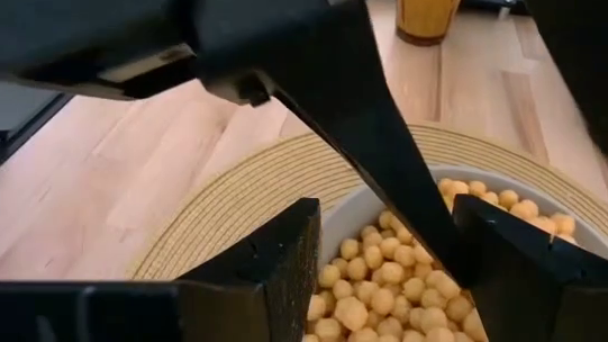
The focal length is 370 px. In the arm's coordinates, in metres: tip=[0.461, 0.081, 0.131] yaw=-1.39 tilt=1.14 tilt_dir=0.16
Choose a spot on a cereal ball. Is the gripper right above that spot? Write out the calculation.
Cereal ball: at (352, 313)
Where the gripper would land: (368, 304)
Offset right in the picture ≈ -0.007 m
Offset up in the picture ≈ -0.005 m
Picture right, in the arm's axes = (cos(yaw), sin(yaw)) = (cos(-1.39), sin(-1.39)) = (0.180, -0.984)
Picture up, in the arm's axes = (-sin(yaw), cos(yaw)) = (0.984, 0.180)
Move = offset right × picture right + offset up × picture up = -0.007 × (0.180, -0.984) + (-0.005) × (0.984, 0.180) = (-0.006, 0.006) m
Goal = tip + move = (0.461, 0.081) + (-0.006, 0.006) = (0.455, 0.087) m
Length of the move = √((-0.006)² + 0.006²) = 0.008 m
Lined up (within 0.02 m)? 0.008 < 0.02, so yes
